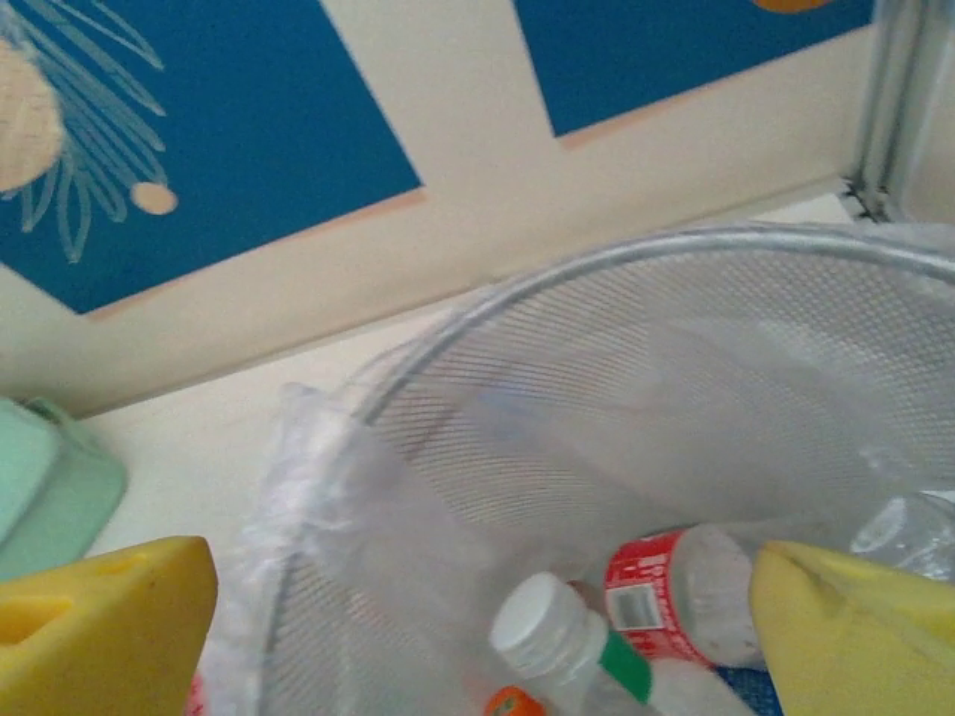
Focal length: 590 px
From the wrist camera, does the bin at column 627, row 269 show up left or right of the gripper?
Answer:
right
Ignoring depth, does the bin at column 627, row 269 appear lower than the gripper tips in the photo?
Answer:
no
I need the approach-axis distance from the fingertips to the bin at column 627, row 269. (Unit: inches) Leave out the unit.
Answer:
5.5
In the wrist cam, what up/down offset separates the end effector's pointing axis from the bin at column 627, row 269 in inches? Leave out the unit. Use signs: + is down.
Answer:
-0.2
